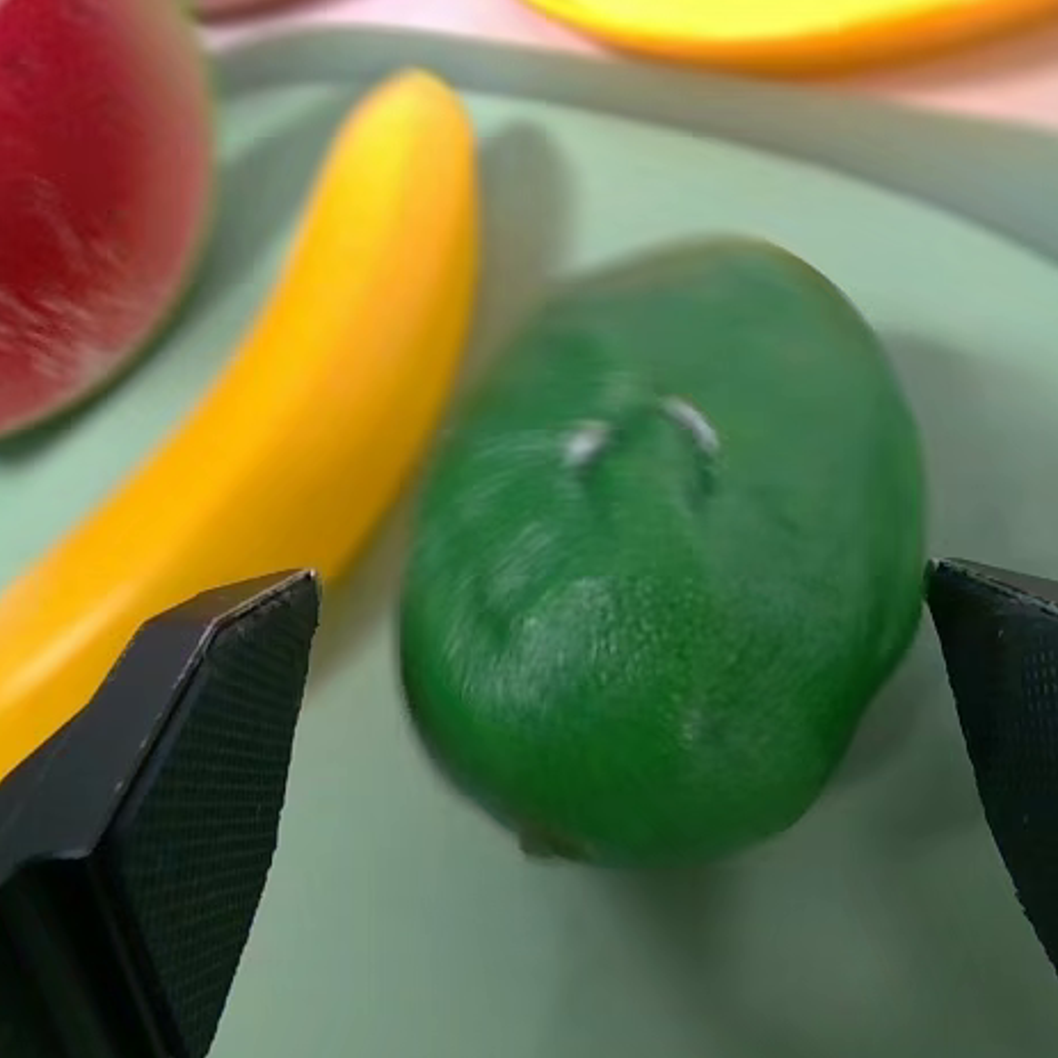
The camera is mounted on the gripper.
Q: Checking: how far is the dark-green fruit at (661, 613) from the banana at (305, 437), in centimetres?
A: 7.8 cm
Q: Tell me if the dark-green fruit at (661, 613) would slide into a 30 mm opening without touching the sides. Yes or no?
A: no
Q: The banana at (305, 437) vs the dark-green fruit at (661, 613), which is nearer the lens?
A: the dark-green fruit
